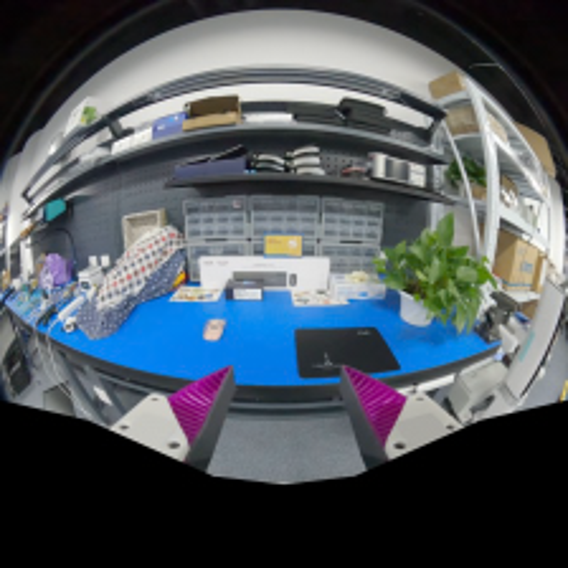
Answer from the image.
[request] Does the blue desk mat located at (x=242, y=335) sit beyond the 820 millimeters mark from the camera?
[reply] Nope.
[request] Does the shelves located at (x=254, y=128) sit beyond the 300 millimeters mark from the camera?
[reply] Yep.
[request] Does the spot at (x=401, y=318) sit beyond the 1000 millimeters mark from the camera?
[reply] Nope.
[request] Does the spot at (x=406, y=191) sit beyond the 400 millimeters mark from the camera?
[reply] Yep.
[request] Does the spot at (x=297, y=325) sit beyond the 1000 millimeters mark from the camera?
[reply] Nope.
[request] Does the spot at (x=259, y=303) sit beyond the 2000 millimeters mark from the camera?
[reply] Nope.
